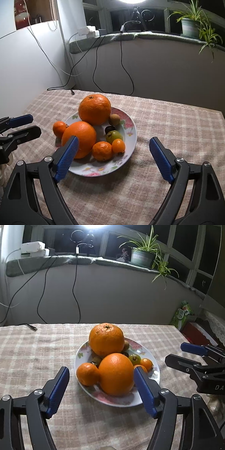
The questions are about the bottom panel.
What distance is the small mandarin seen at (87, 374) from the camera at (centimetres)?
16.7cm

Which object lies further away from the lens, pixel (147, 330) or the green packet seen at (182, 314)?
The green packet seen at (182, 314)

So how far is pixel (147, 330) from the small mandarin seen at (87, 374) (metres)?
0.322m

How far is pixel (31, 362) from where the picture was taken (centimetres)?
21.3cm

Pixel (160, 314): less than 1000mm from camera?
Yes

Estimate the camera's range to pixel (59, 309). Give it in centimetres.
56.3cm

